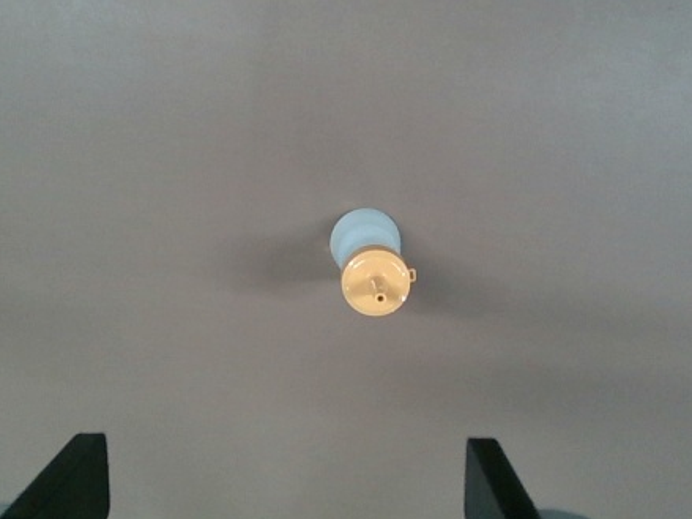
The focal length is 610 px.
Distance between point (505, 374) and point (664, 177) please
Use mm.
260 mm
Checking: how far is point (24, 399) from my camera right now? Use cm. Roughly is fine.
66 cm
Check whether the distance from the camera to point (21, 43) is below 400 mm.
no
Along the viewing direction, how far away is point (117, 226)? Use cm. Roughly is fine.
61 cm
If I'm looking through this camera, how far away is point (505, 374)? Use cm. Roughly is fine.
66 cm
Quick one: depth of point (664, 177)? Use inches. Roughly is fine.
24 in
